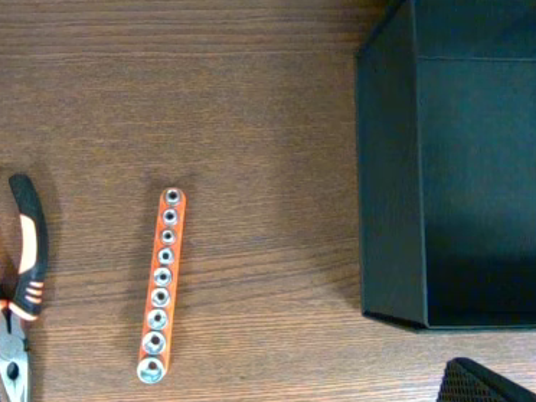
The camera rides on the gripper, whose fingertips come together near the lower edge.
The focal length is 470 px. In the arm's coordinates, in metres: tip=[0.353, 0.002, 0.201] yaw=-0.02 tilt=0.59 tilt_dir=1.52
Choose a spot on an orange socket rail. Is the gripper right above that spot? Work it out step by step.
Orange socket rail: pixel (170, 219)
Where the gripper would land: (212, 313)
Error right in the picture ≈ -0.028 m
Error up in the picture ≈ 0.059 m
Picture right, in the arm's axes = (cos(yaw), sin(yaw)) = (cos(-0.02), sin(-0.02)) = (1.000, -0.020)
Picture up, in the arm's axes = (-sin(yaw), cos(yaw)) = (0.020, 1.000)
Move = error right × picture right + error up × picture up = -0.028 × (1.000, -0.020) + 0.059 × (0.020, 1.000) = (-0.027, 0.060) m
New position = tip + move = (0.353, 0.002) + (-0.027, 0.060) = (0.326, 0.062) m
Length of the move = √((-0.027)² + 0.060²) = 0.066 m
Lined up (within 0.02 m)? 0.066 ≥ 0.02, so no
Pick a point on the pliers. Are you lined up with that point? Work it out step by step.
Pliers: pixel (7, 311)
Where the gripper would land: (212, 313)
Error right in the picture ≈ -0.127 m
Error up in the picture ≈ 0.000 m
Picture right, in the arm's axes = (cos(yaw), sin(yaw)) = (cos(-0.02), sin(-0.02)) = (1.000, -0.020)
Picture up, in the arm's axes = (-sin(yaw), cos(yaw)) = (0.020, 1.000)
Move = error right × picture right + error up × picture up = -0.127 × (1.000, -0.020) + 0.000 × (0.020, 1.000) = (-0.127, 0.003) m
New position = tip + move = (0.353, 0.002) + (-0.127, 0.003) = (0.226, 0.005) m
Length of the move = √((-0.127)² + 0.003²) = 0.127 m
Lined up (within 0.02 m)? 0.127 ≥ 0.02, so no
